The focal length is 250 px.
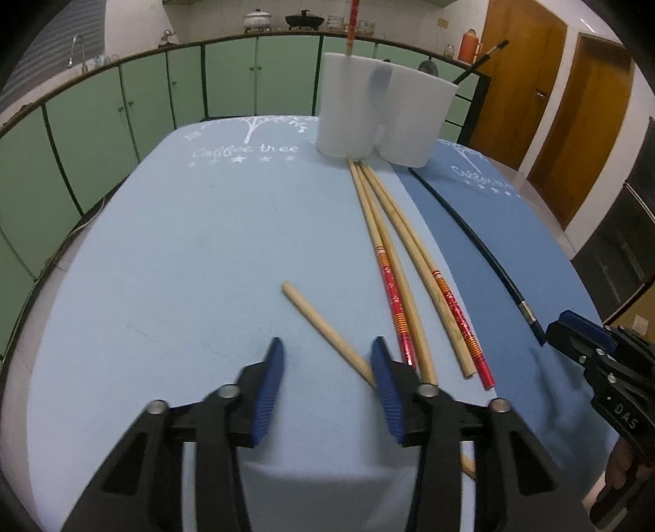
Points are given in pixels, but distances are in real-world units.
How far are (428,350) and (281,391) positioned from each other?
0.266 feet

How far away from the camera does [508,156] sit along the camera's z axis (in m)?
1.90

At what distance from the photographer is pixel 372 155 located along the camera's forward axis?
0.28 metres

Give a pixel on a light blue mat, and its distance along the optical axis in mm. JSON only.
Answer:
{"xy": [184, 245], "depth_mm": 161}

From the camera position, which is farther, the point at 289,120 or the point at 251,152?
the point at 289,120

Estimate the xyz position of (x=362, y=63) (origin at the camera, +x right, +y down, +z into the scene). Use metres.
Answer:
(0.033, -0.205, 0.172)

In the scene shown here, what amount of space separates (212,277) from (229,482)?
0.13m

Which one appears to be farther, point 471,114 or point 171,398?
point 471,114

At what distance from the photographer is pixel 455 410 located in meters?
0.07

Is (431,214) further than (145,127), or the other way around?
(145,127)

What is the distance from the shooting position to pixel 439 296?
0.15 m

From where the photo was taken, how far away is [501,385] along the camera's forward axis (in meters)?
0.12

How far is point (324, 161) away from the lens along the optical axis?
0.26 metres

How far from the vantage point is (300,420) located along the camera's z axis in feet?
0.34

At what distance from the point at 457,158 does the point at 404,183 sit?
18.3 cm

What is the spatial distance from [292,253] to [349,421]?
11.0cm

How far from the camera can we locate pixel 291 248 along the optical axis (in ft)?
0.56

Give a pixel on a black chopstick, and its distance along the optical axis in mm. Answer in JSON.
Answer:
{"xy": [484, 249], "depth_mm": 195}

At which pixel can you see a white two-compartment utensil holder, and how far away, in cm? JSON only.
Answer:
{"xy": [380, 110], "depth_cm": 22.1}

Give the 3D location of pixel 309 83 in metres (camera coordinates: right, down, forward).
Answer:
(-0.134, -1.397, 1.398)
